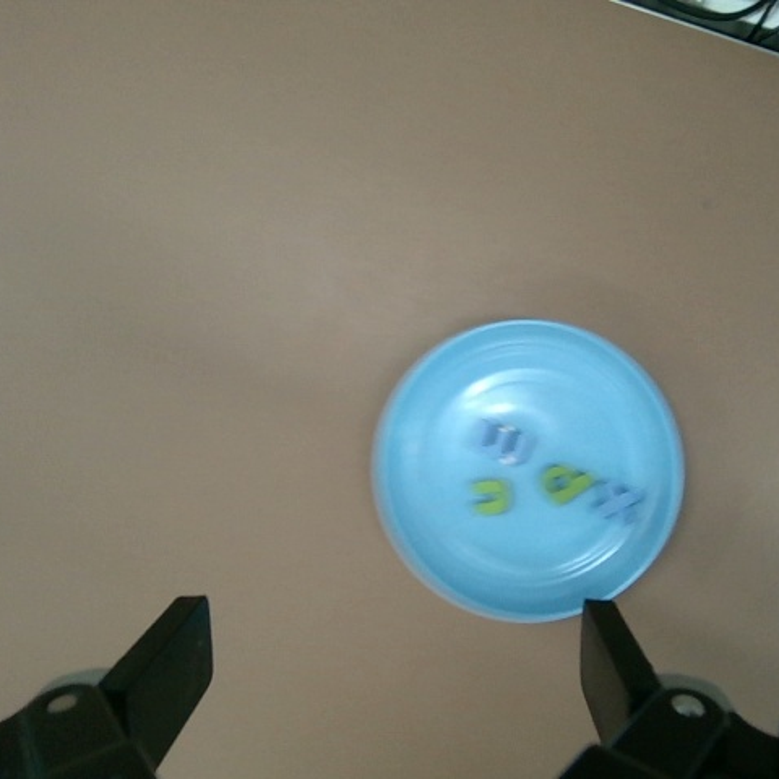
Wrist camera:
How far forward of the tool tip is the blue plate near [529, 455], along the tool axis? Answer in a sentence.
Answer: I'd say 27.1cm.
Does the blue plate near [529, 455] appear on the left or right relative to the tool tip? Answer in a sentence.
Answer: The answer is right.
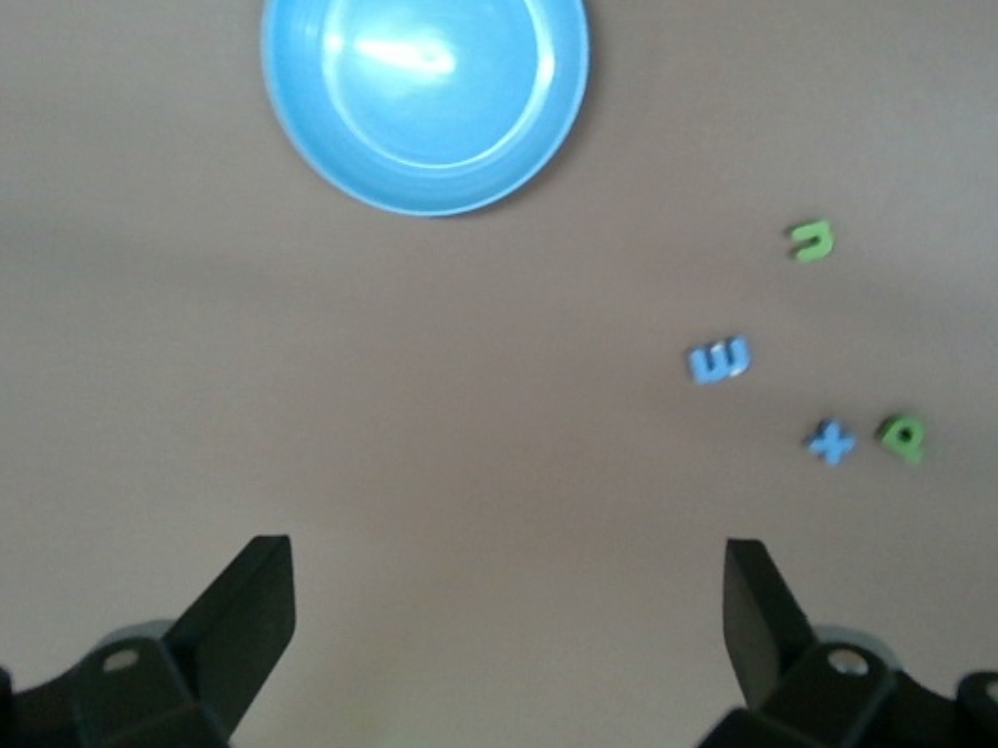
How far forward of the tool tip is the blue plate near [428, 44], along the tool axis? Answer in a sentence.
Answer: I'd say 31.4cm.
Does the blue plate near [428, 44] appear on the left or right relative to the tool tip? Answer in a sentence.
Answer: The answer is left.
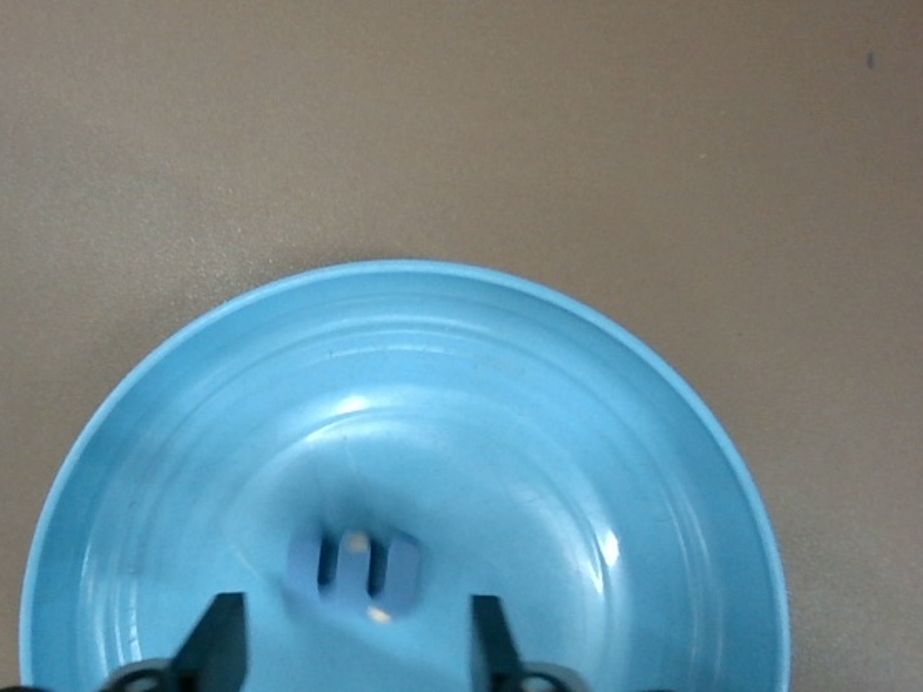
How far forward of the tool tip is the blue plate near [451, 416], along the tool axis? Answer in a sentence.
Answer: I'd say 2.3cm.
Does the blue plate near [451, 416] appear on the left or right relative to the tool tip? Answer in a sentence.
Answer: The answer is right.
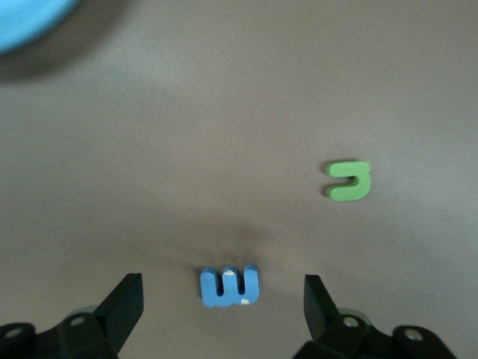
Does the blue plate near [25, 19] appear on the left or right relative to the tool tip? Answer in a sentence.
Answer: The answer is left.
